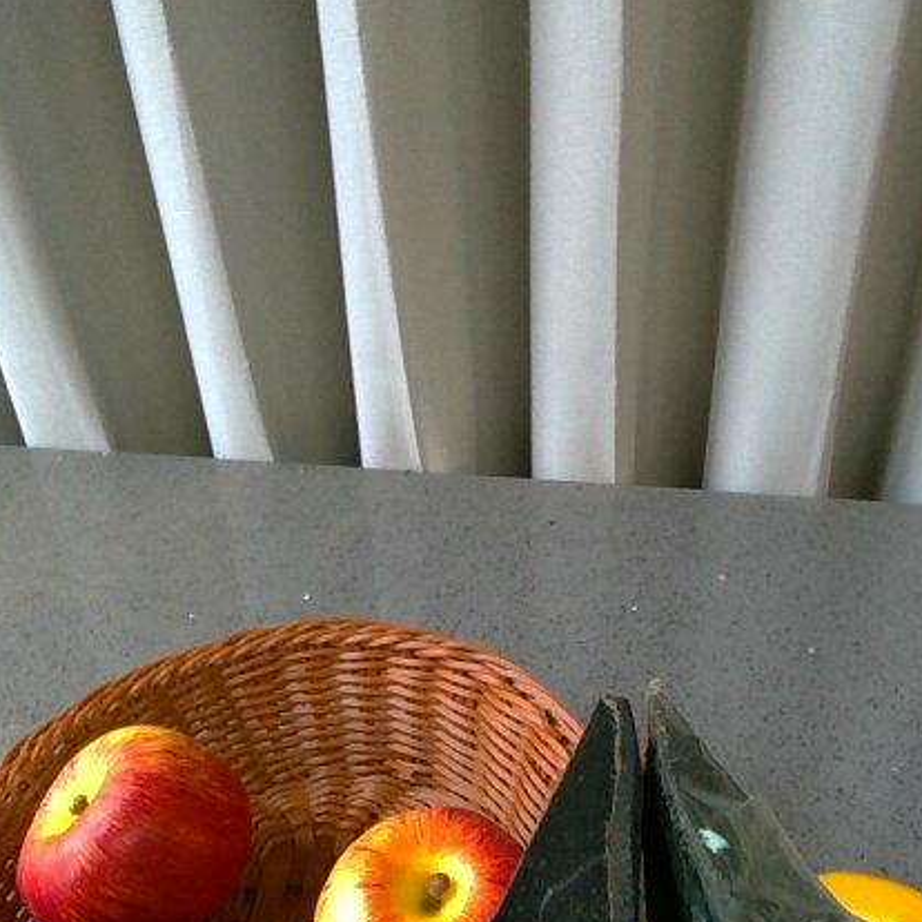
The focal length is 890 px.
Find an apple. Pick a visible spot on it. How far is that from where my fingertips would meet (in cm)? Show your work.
Where the fingertips would meet: at (625, 720), depth ≈ 10.2 cm
Apple: at (136, 845), depth ≈ 28.8 cm
Forward = object depth − fingertip depth = 28.8 − 10.2 = 18.6 cm
Right of the fingertips ≈ -14.3 cm
Down from the fingertips ≈ 8.0 cm
Straight-line distance = √(forward² + right² + down²) = √(18.6² + (-14.3)² + 8.0²) = 24.8 cm
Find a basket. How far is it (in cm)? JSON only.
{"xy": [350, 722], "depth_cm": 39.6}
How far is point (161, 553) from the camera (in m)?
0.57
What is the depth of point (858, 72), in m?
0.48
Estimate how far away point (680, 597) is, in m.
0.54
